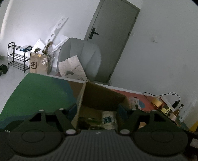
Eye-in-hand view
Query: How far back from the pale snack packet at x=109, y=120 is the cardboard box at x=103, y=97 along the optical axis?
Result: 5 cm
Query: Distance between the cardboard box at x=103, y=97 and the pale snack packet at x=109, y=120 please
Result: 9 cm
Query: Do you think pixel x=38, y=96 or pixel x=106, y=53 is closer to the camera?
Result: pixel x=38, y=96
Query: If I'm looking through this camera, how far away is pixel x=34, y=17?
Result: 116 cm
